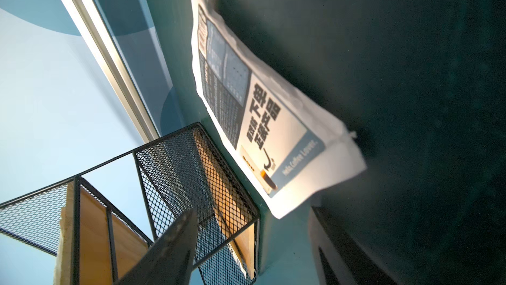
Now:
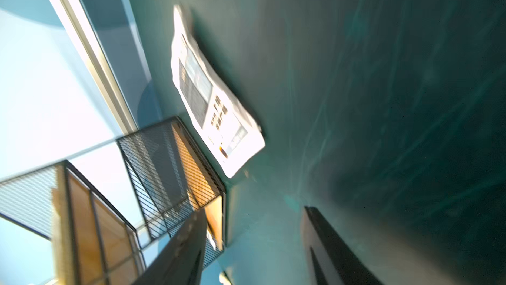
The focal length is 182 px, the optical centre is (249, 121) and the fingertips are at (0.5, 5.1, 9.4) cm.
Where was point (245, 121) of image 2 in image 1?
[317, 123]
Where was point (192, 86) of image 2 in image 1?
[218, 85]
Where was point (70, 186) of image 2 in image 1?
[81, 205]
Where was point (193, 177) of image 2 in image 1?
[219, 194]
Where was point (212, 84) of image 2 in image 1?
[248, 68]
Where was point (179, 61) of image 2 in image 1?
[199, 53]
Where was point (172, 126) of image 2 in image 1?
[194, 134]
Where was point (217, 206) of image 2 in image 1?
[250, 233]
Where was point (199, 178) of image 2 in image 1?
[225, 195]
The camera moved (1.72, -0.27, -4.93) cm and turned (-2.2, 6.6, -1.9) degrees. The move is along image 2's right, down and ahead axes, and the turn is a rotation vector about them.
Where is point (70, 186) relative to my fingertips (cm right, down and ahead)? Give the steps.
In image 1: (81, 205)
Lens distortion: small
Without the rotation = (81, 205) rotated by (2.2, -6.6, 1.9) degrees = (38, 200)
Disparity in x = 38 − 70 = -32 px
Pixels from centre = 38 − 249 = -211 px
Depth = (focal length × move right − pixels from centre × move ahead) ÷ disparity = (182 × 1.72 − (-211) × (-4.93)) ÷ (-32) = (313.04 − 1040.23) ÷ (-32) = -727.19 ÷ (-32) = 22.7 cm
Right of the camera ≈ -22.3 cm
Down from the camera ≈ 7.6 cm
From the fingertips = (right, down, depth) − fingertips = (-22.3, 7.6, 22.7) − (0.5, 5.1, 9.4) = (-22.8, 2.5, 13.3) cm
Between the fingers? no
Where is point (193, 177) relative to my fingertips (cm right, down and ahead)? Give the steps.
In image 1: (219, 194)
Lens distortion: small, but non-square pixels can throw off triangulation
Depth ≈ 30.4 cm
Right of the camera ≈ -9.3 cm
Down from the camera ≈ 8.9 cm
From the fingertips = (right, down, depth) − fingertips = (-9.3, 8.9, 30.4) − (0.5, 5.1, 9.4) = (-9.8, 3.8, 21.0) cm
Between the fingers? no
